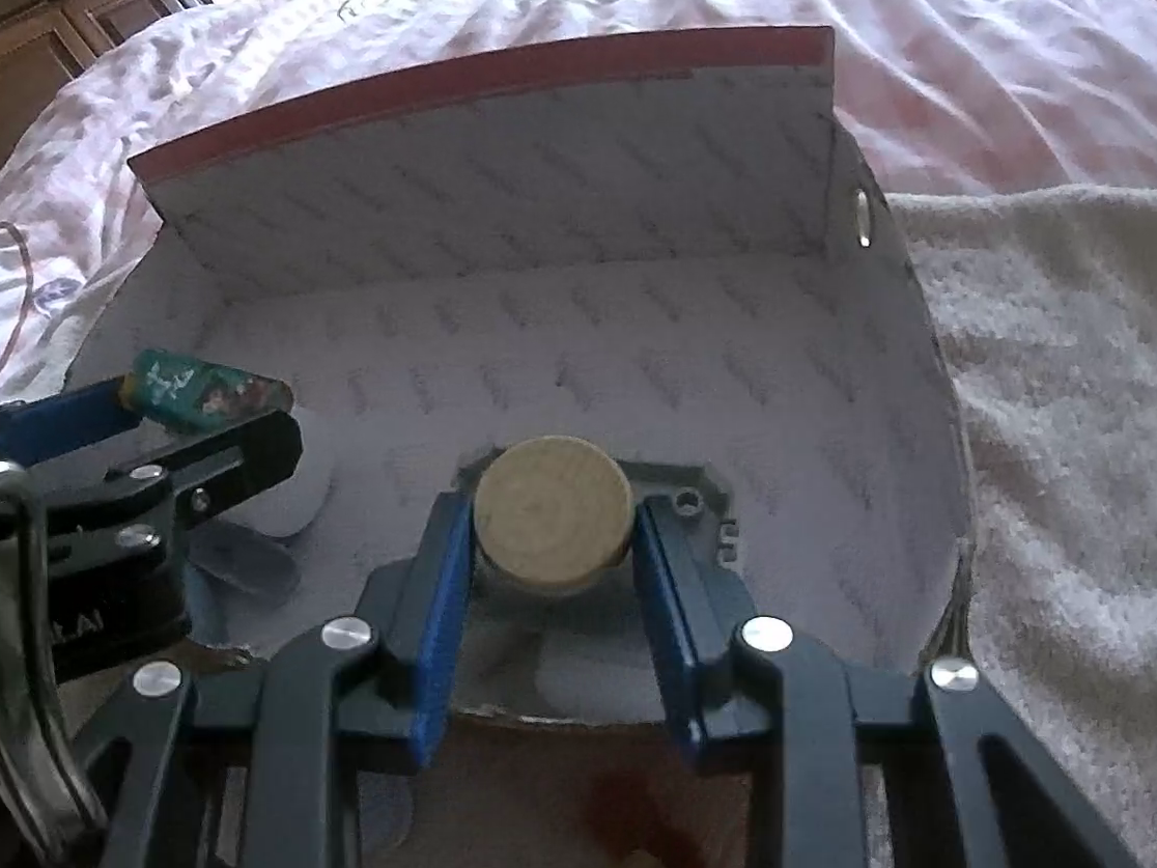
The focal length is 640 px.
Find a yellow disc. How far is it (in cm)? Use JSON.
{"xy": [553, 504], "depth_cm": 11.8}
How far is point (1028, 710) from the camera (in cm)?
10.0
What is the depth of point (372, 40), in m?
0.51
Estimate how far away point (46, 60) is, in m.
0.73
